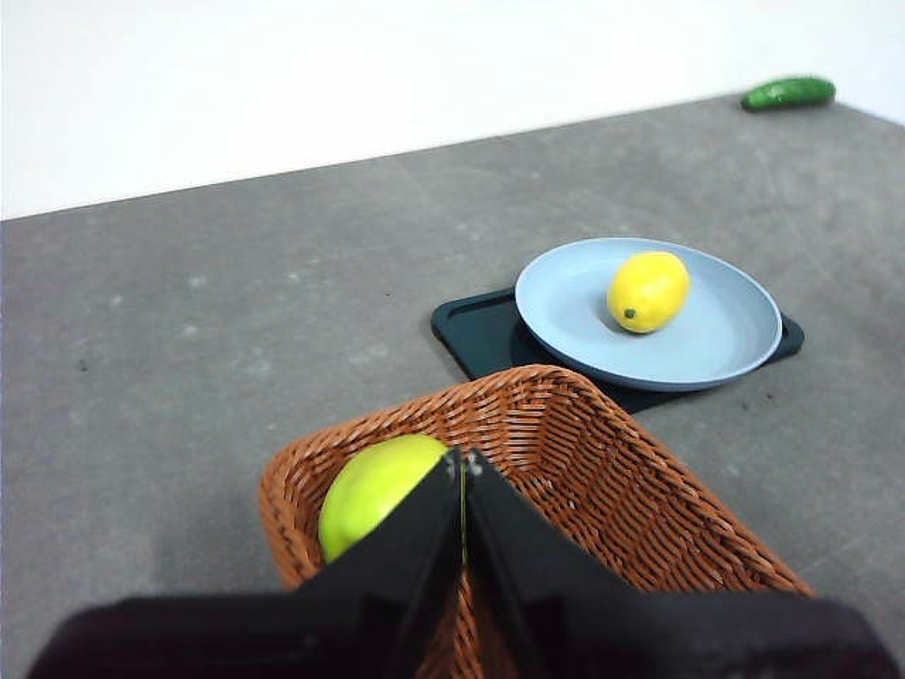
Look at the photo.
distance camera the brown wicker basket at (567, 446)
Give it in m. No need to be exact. Approximately 0.38 metres.
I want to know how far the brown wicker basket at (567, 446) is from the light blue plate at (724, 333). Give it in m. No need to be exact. They're about 0.21 metres apart.
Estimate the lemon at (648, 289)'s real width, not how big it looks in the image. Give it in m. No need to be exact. About 0.07 metres.
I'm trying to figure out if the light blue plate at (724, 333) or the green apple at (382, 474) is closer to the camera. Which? The closer one is the green apple.
